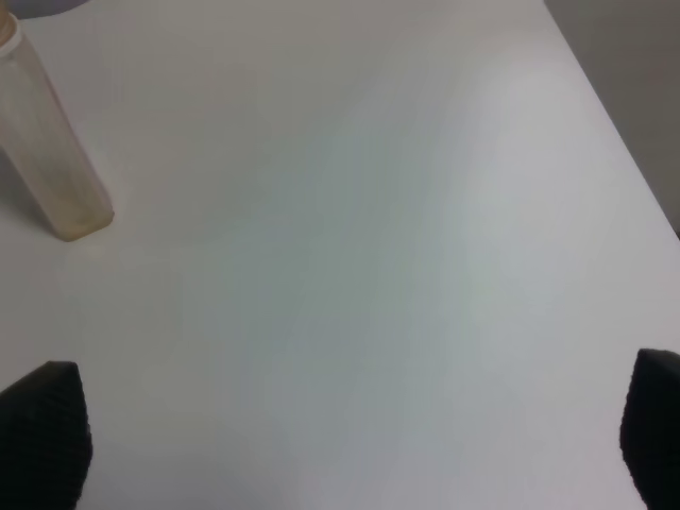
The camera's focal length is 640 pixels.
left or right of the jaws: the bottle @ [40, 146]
Relative to my fingers, the bottle @ [40, 146] is on my left.
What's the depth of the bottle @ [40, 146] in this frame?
The camera sees the bottle @ [40, 146] at a depth of 441 mm.
